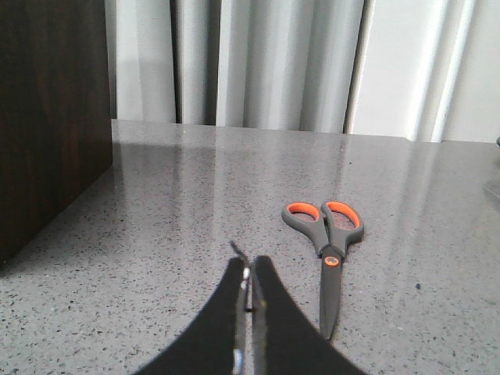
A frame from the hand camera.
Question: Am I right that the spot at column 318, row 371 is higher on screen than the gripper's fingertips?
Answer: No.

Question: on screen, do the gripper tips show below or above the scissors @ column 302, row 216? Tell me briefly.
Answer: The gripper tips appear below the scissors @ column 302, row 216 in the picture.

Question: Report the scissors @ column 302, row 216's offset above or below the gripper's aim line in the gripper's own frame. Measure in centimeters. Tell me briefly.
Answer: Go 10.1 centimeters down.

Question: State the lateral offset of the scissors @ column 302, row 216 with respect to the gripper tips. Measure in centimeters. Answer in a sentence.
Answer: To be in line with the scissors @ column 302, row 216, the fingertips should slide 5.4 centimeters right.

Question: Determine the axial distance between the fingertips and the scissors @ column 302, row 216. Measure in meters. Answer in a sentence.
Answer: The axial distance from the jaws to the scissors @ column 302, row 216 is 0.252 meters.

